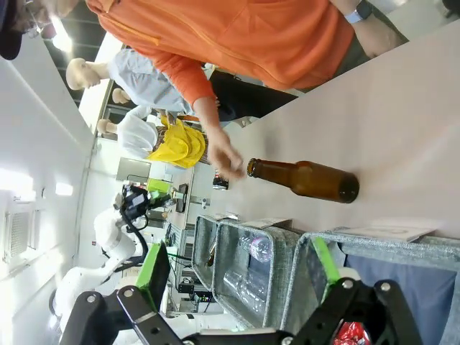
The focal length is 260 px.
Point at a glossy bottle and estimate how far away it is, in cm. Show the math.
Position in the image: (310, 180)
Edges: (300, 195), (306, 161)
Span in the image = √((306 - 300)² + (195 - 161)²) = 35 px
Real span ≈ 5.2 cm
Distance = focal length × real span / span in the image = 260 × 5.2 / 35 = 38.6 cm
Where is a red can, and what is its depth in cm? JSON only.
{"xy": [352, 334], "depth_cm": 29.4}
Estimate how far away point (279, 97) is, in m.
1.42
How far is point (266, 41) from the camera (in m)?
0.48
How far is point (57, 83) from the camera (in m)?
2.61
